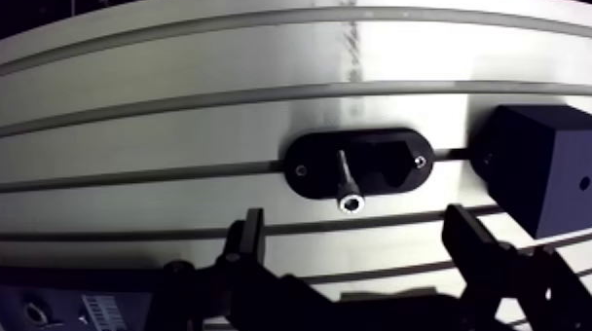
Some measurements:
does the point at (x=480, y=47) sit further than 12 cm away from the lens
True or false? True.
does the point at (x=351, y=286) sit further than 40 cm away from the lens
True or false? False.
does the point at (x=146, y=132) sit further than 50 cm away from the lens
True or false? False.
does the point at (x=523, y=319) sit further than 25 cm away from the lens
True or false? True.
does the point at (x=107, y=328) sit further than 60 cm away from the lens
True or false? False.
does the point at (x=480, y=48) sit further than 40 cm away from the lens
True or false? False.
